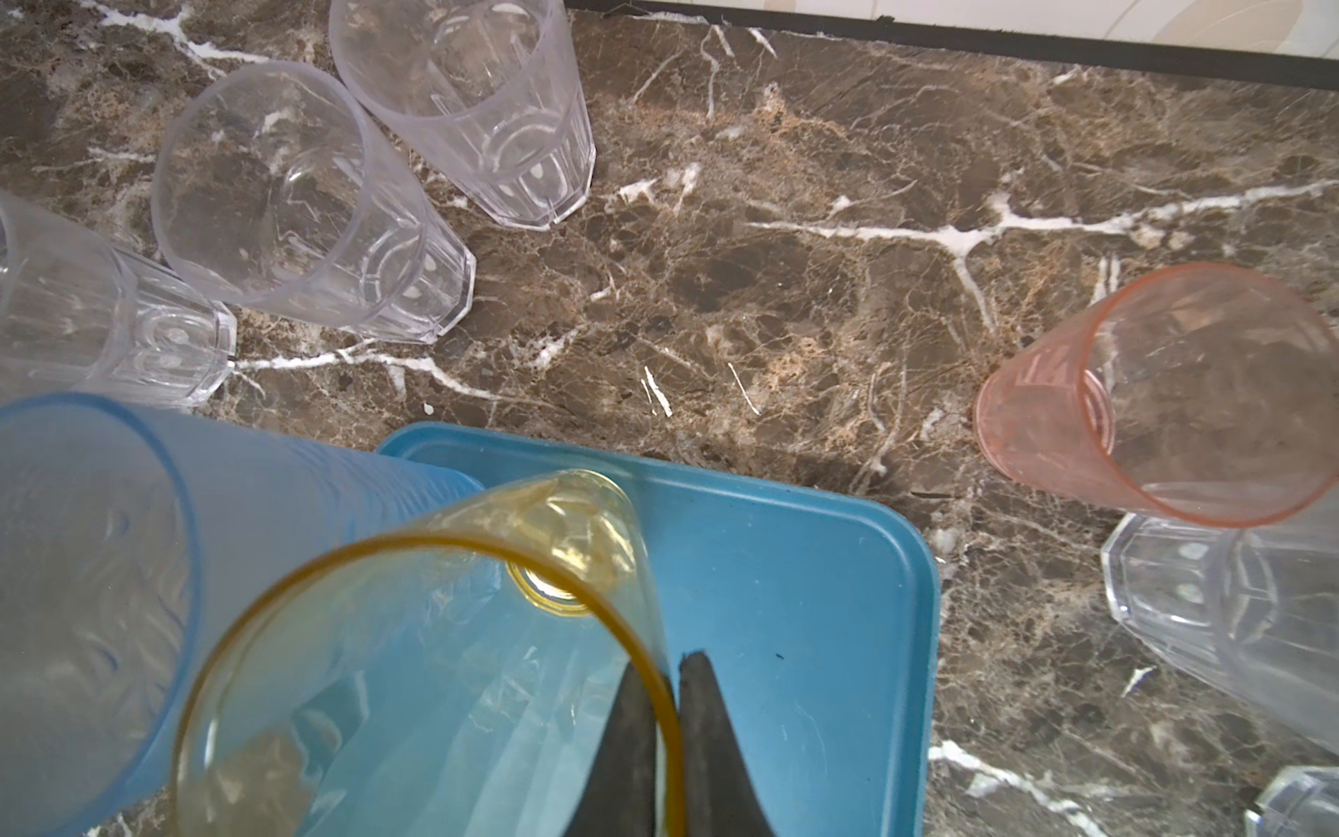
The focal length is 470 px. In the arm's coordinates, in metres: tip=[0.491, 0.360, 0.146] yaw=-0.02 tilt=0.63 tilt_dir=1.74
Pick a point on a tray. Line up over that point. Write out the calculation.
Tray: at (796, 581)
Going straight down, the gripper lands at: (699, 575)
Gap right in the image ≈ 0.043 m
Gap up in the image ≈ -0.002 m
Image right, in the arm's axes = (cos(yaw), sin(yaw)) = (cos(-0.02), sin(-0.02)) = (1.000, -0.020)
Image up, in the arm's axes = (-sin(yaw), cos(yaw)) = (0.020, 1.000)
Move = gap right × image right + gap up × image up = 0.043 × (1.000, -0.020) + (-0.002) × (0.020, 1.000) = (0.043, -0.003) m
Target = tip + move = (0.491, 0.360) + (0.043, -0.003) = (0.534, 0.357) m
Length of the move = √(0.043² + (-0.003)²) = 0.043 m
Lined up to begin with (within 0.02 m)? 0.043 ≥ 0.02, so no
